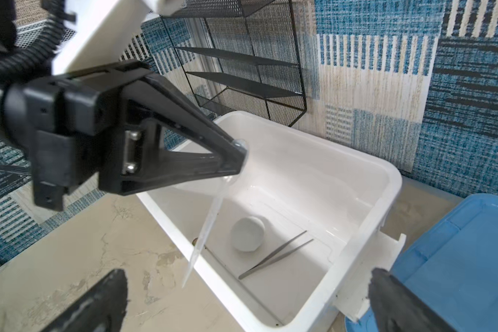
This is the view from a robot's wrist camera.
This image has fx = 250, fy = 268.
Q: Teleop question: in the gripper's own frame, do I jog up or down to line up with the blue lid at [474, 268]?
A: To aim directly at the blue lid at [474, 268], the end effector must shift, in its own frame, down.
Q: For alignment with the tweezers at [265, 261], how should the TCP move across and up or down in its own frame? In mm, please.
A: Aligning the claw with the tweezers at [265, 261] in gripper coordinates takes 33 mm right and 271 mm down.
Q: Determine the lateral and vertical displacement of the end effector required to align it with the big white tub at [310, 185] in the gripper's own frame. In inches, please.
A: The gripper should go 4.1 in right and 6.1 in down.
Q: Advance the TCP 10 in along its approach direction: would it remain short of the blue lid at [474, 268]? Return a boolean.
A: false
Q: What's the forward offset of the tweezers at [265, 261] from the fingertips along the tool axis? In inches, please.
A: Approximately 9.2 in.
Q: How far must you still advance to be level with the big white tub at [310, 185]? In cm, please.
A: 27.6 cm.
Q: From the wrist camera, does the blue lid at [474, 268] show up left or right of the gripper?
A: Confirmed: right.
